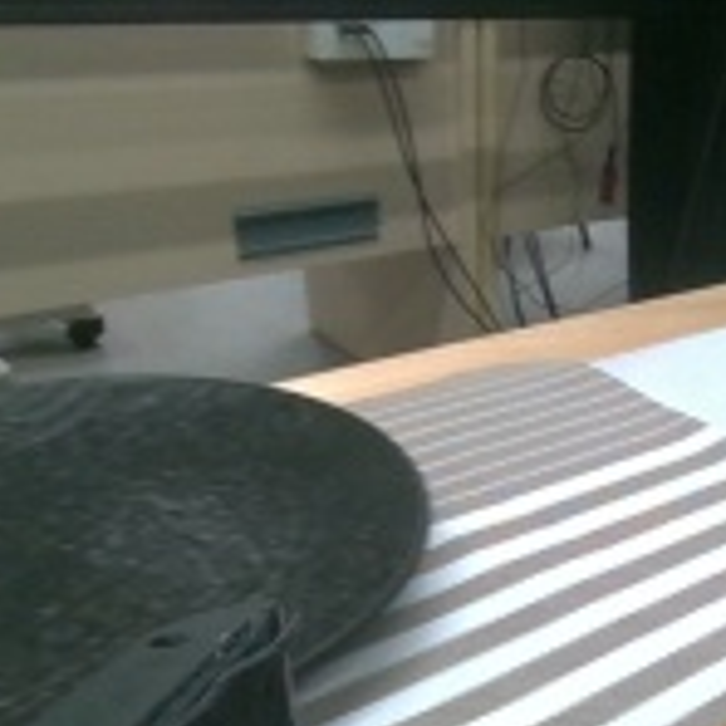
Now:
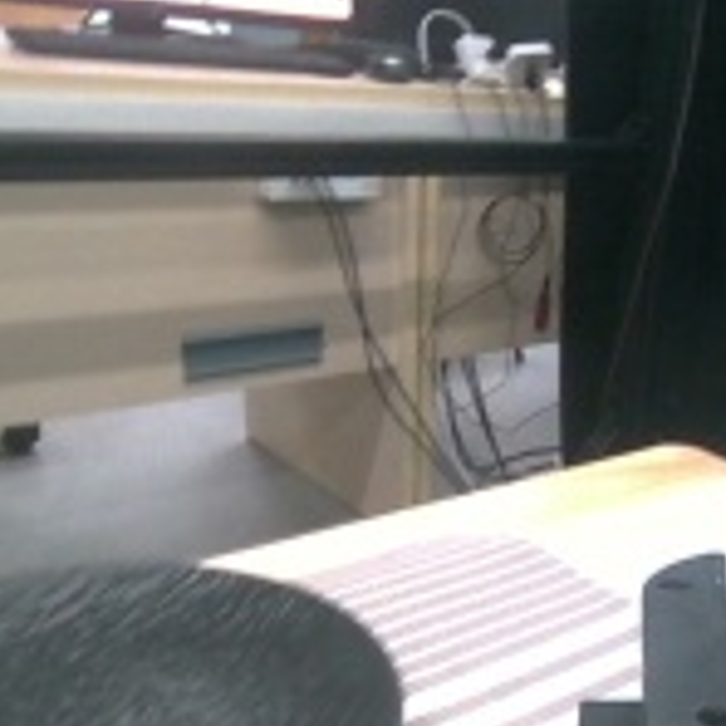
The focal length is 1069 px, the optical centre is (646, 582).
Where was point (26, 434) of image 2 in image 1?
[91, 327]
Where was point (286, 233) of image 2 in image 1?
[338, 98]
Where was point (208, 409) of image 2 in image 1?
[270, 299]
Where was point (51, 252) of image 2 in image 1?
[94, 120]
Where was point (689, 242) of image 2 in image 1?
out of view
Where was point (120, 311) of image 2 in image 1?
[168, 184]
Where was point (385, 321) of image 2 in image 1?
[443, 194]
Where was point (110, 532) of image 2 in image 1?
hidden
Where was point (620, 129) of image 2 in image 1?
out of view
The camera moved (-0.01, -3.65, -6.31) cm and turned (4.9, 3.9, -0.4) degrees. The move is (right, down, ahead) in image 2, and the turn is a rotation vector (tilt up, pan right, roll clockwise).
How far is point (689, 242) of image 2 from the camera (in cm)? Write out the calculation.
Match in image 1: out of view, so can't triangulate
Estimated depth ≈ 151.5 cm
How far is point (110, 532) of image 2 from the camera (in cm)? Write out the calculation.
Match in image 1: hidden, so can't triangulate
Estimated depth ≈ 176.0 cm
